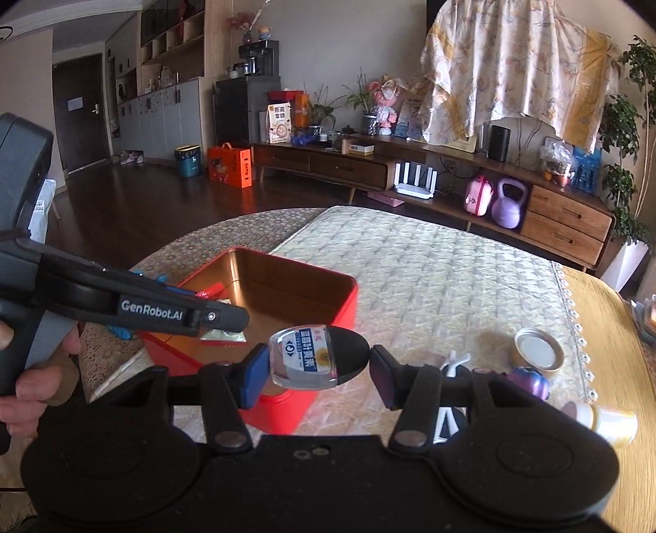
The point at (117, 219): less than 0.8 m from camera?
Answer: no
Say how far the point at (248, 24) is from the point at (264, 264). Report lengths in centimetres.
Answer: 267.0 cm
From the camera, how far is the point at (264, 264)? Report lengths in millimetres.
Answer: 391 mm
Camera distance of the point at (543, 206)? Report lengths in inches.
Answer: 48.5 in
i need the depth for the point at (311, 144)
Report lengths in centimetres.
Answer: 201.9 cm
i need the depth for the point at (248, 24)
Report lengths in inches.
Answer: 73.5 in
